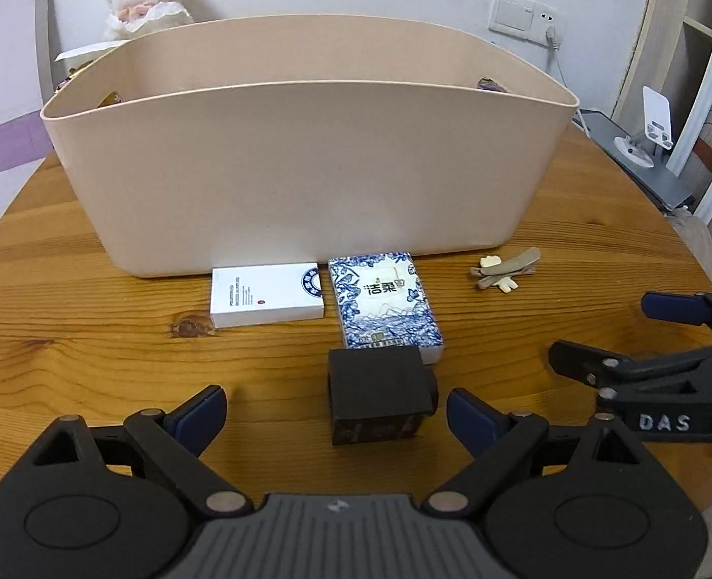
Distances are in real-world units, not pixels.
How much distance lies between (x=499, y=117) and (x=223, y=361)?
17.8 cm

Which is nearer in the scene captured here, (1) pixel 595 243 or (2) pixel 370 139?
(2) pixel 370 139

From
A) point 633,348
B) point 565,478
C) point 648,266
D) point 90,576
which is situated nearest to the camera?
point 90,576

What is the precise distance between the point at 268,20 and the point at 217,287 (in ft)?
0.77

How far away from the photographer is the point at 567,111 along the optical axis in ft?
0.53

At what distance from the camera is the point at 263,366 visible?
0.594 ft

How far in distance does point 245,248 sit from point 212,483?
0.14 metres

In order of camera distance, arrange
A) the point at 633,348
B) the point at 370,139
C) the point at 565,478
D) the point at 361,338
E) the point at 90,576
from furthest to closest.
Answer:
the point at 633,348
the point at 361,338
the point at 370,139
the point at 565,478
the point at 90,576

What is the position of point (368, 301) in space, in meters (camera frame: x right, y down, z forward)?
(0.006, 0.006, 0.187)

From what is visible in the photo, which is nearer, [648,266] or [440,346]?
[440,346]

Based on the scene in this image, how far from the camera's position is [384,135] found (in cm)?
15.1

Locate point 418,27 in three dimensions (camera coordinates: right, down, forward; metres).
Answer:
(0.059, -0.236, 0.279)

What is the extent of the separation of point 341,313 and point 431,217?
0.07 m

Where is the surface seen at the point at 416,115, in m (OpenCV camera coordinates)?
(0.026, -0.073, 0.146)

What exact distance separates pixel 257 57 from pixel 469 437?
31.9 centimetres

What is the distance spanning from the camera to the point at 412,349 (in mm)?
160

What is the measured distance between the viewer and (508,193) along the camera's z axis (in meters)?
0.20

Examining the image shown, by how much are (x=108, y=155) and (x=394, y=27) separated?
0.884ft

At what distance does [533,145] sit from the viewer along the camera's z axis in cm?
17.4

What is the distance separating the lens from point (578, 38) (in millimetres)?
560

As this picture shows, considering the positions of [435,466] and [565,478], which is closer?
[565,478]

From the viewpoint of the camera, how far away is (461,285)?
0.23 metres

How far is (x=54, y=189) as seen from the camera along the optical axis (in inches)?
10.71
